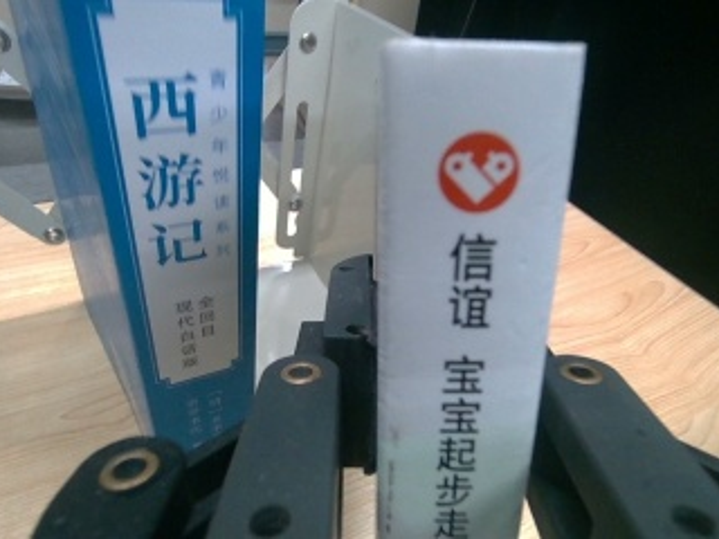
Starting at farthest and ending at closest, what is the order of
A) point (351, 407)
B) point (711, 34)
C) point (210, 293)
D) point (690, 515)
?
point (711, 34) > point (210, 293) > point (351, 407) > point (690, 515)

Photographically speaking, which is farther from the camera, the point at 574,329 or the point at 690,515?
the point at 574,329

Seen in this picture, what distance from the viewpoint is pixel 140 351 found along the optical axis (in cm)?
10.8

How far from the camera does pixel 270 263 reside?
33.7 centimetres

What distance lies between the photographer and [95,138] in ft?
0.25

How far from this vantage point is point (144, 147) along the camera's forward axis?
82 mm

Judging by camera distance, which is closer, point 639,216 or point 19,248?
point 19,248

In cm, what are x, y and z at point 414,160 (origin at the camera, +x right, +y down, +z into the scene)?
(0.5, -1.1, 4.7)

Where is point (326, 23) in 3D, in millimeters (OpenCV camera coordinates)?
(-17, -127, 250)

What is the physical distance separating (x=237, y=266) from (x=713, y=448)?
0.31 m

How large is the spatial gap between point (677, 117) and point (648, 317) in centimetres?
87.3

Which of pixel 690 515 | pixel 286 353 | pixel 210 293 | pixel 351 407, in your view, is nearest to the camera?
pixel 690 515

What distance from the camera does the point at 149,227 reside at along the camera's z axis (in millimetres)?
91

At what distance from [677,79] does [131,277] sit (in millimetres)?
1229

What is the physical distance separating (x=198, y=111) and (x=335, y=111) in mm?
197

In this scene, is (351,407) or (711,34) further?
(711,34)

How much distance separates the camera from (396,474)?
0.06 meters

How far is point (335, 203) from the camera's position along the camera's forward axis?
0.29 meters

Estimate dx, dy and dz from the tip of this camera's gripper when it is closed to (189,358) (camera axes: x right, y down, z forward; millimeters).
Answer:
(-50, 14, 2)

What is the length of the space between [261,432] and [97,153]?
5.3 cm

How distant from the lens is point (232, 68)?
3.23 inches

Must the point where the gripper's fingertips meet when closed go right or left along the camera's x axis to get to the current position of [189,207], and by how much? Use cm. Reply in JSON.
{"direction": "left", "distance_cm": 4.2}

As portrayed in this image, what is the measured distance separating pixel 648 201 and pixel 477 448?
1232mm

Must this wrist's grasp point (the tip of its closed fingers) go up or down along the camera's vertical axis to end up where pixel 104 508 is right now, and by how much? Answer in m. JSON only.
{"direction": "down", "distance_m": 0.018}

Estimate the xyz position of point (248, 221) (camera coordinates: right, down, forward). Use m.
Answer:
(-0.023, -0.010, 0.101)

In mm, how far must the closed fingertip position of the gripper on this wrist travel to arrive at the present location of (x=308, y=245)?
230

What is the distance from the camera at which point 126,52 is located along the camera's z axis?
73mm
